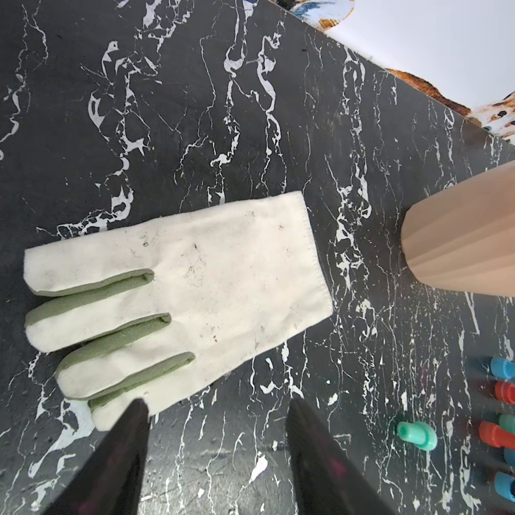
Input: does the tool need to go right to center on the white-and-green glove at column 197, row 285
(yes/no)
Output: No
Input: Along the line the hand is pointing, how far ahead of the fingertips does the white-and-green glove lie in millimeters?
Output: 141
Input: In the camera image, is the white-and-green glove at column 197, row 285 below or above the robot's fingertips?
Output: Above
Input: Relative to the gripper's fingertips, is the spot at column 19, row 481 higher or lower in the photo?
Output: Lower
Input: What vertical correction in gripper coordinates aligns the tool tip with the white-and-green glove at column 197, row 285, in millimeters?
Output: 45 down
